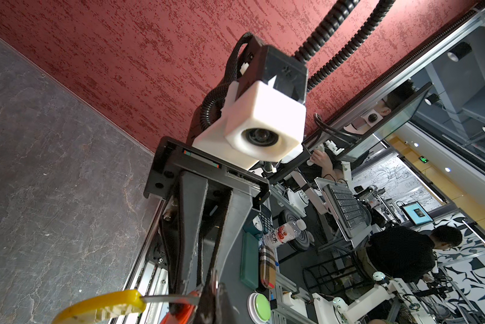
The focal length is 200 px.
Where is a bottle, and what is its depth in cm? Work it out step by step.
Pixel: (287, 231)
Edge pixels: (265, 243), (305, 223)
Span in pixels = √((305 - 265)² + (243 - 223)²) = 45 px
Real span ≈ 17.9 cm
Distance from the camera = focal length × real span / span in pixels = 200 × 17.9 / 45 = 79.6 cm
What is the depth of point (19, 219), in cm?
39.7
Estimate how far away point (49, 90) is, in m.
0.60
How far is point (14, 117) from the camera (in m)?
0.49
